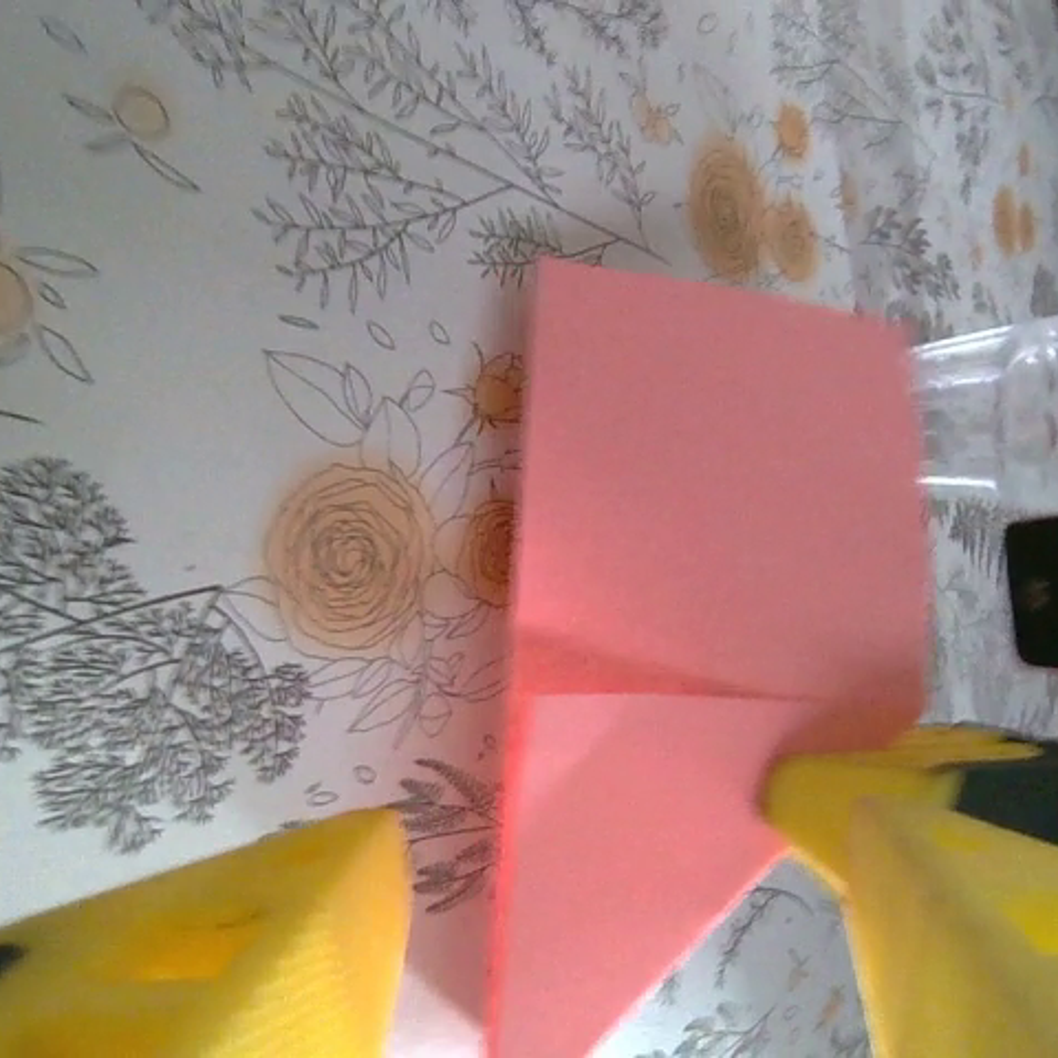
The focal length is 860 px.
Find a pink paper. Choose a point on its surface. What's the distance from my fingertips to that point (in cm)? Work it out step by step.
Where the fingertips would meet: at (625, 844), depth ≈ 9.4 cm
Pink paper: at (721, 538), depth ≈ 19.5 cm
Forward = object depth - fingertip depth = 19.5 - 9.4 = 10.1 cm
Right of the fingertips ≈ 2.4 cm
Down from the fingertips ≈ -3.2 cm
Distance = sqrt(forward^2 + right^2 + down^2) = sqrt(10.1^2 + 2.4^2 + (-3.2)^2) = 10.9 cm
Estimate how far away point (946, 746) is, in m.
0.198
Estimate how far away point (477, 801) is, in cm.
20.7
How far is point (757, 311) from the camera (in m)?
0.214
